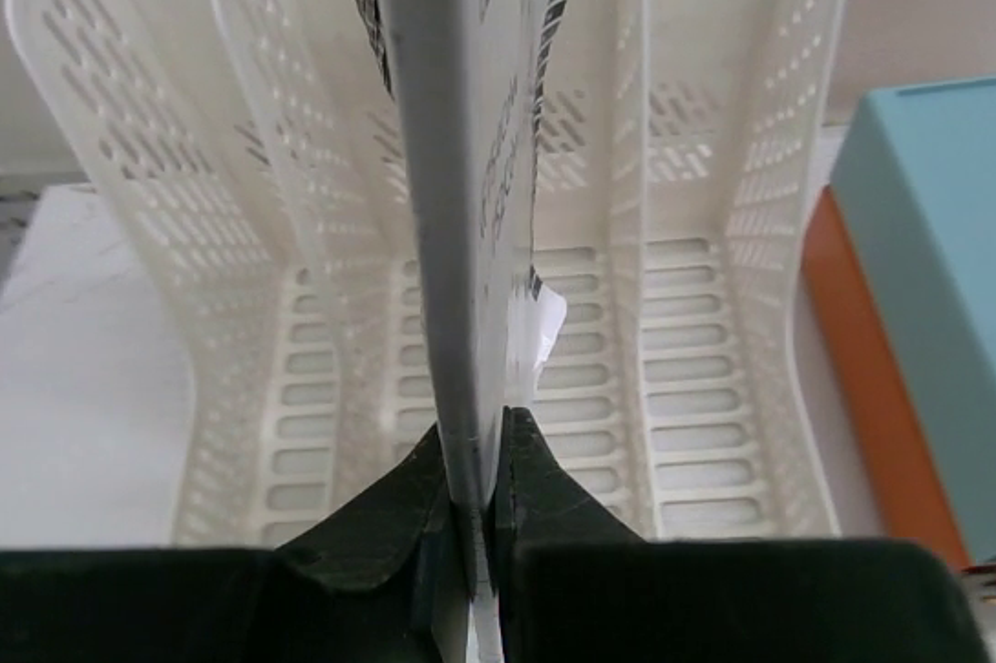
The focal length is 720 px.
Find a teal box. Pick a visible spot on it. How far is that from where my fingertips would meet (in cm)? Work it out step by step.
Where the fingertips would meet: pixel (484, 420), depth: about 14.9 cm
Teal box: pixel (960, 178), depth: about 33.6 cm
Ahead = object depth - fingertip depth = 33.6 - 14.9 = 18.7 cm
Right of the fingertips: about 21.8 cm
Down from the fingertips: about -9.4 cm
Total distance = sqrt(ahead^2 + right^2 + down^2) = sqrt(18.7^2 + 21.8^2 + (-9.4)^2) = 30.2 cm
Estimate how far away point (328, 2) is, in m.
0.349
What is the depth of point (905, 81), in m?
0.533
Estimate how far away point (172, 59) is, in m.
0.375
